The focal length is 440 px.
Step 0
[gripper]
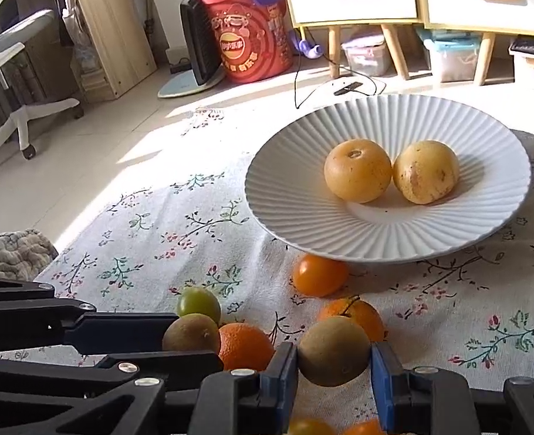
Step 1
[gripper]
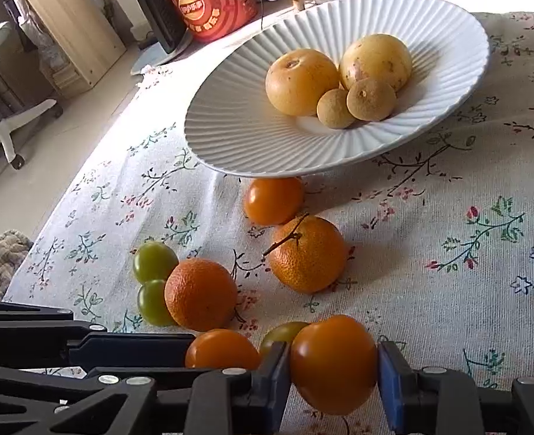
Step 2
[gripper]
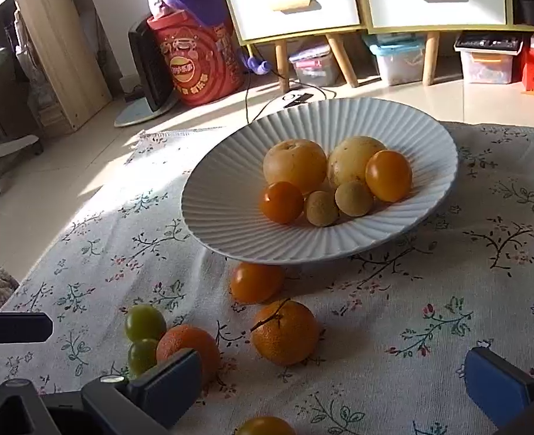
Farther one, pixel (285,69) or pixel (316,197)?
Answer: pixel (285,69)
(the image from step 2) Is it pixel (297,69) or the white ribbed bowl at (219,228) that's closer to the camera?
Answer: the white ribbed bowl at (219,228)
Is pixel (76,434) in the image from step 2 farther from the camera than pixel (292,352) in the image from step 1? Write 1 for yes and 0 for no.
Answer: 0
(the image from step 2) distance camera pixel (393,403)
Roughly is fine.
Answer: 8 inches
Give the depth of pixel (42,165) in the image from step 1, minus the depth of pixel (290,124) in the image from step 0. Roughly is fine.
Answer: 42 inches
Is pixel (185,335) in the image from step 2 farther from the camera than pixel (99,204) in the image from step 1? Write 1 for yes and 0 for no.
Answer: 0
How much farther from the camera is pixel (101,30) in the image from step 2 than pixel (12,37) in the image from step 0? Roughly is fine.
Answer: 14 inches
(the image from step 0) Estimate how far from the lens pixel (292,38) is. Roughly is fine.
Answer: 56 inches
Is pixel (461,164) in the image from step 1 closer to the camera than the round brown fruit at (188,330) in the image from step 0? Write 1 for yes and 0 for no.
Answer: 0
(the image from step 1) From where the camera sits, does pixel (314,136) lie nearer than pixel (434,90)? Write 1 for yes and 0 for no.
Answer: 0
